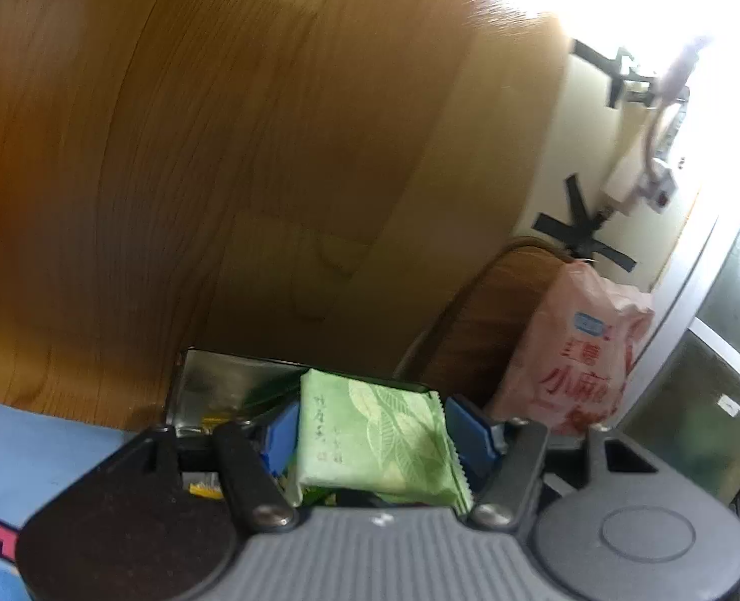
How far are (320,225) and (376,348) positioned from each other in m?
0.134

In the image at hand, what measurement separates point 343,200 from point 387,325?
4.76 inches

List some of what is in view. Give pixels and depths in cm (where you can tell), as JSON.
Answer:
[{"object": "blue bench", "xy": [47, 448]}, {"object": "pink snack bag", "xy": [585, 353], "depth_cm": 29.2}, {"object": "green snack packet", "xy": [374, 436], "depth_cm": 13.5}, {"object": "dark box", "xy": [223, 388], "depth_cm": 25.3}]

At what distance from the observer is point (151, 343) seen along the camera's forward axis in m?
0.241

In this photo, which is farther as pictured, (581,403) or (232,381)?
(581,403)

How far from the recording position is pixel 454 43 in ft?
0.589

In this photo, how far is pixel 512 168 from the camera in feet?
0.746

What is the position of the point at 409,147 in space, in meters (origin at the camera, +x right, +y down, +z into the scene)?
(0.022, -0.089, 0.206)

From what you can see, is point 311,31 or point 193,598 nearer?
point 193,598

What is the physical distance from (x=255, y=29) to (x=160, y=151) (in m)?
0.083

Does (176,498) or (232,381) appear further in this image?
(232,381)

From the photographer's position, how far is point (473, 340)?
0.348 m

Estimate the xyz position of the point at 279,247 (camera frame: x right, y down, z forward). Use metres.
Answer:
(-0.056, -0.033, 0.227)

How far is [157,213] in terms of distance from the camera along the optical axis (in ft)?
0.626

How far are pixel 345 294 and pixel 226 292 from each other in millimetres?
84

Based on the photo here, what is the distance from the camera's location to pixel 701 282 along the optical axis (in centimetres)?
40.3

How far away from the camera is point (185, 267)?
0.217 metres

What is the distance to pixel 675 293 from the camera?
0.441 meters
